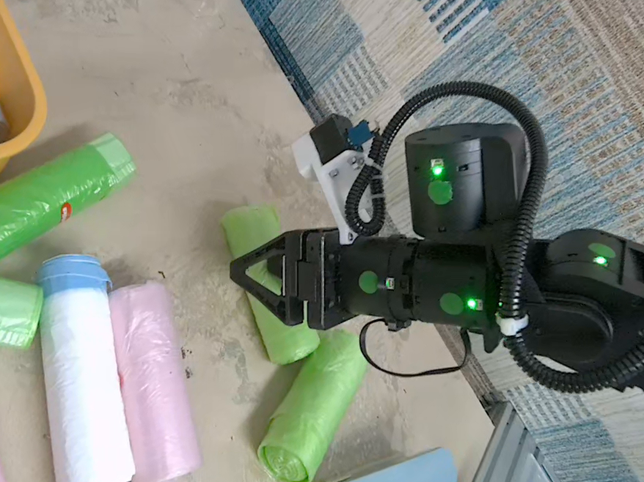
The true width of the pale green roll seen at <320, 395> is 0.051 m.
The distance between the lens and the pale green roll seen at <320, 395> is 0.419 m.
